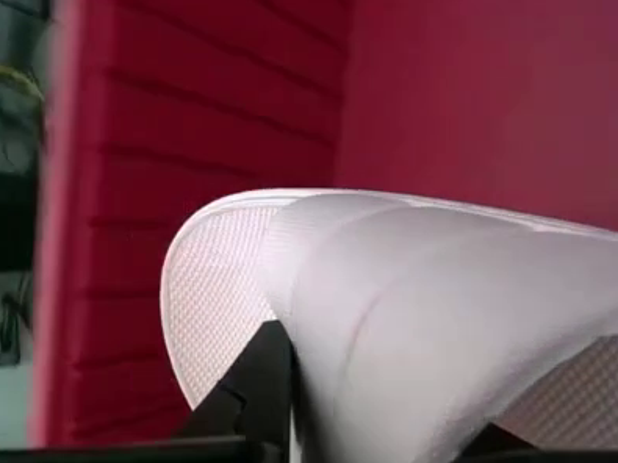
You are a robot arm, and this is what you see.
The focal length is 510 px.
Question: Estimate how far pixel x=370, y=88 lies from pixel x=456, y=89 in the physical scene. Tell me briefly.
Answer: Straight line: 0.057 meters.

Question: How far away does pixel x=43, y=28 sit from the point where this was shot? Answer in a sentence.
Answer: The camera is 2.404 meters from pixel x=43, y=28.

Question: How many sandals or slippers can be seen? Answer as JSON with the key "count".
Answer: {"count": 1}

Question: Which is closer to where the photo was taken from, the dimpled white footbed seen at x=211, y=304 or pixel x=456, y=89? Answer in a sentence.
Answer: It's the dimpled white footbed seen at x=211, y=304.

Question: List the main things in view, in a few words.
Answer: White slide sandal, red walls, black gripper parts

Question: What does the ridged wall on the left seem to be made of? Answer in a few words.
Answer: Smooth, hard plastic

